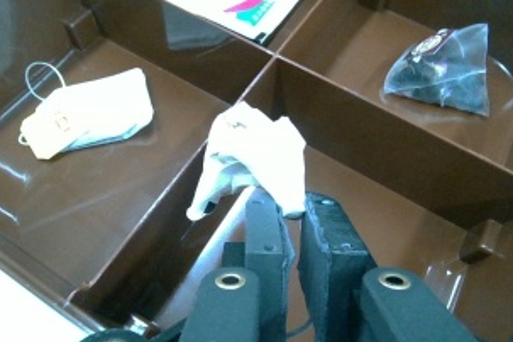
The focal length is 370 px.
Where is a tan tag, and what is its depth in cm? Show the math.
Position in the image: (53, 126)
Endpoints: (28, 145), (69, 115)
Apparent size = √((69 − 28)² + (145 − 115)²) = 51 px
Actual size ≈ 2.5 cm
Distance from the camera = focal length × actual size ÷ apparent size = 370 × 2.5 ÷ 51 = 18.1 cm
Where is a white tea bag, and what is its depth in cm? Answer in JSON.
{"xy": [253, 156], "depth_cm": 9.8}
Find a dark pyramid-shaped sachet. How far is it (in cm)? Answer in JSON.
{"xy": [444, 68], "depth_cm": 19.6}
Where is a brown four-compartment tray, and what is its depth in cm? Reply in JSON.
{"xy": [441, 153], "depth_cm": 15.2}
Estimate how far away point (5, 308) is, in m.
0.161
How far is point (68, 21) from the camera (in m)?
0.202
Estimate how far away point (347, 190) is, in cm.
18.8
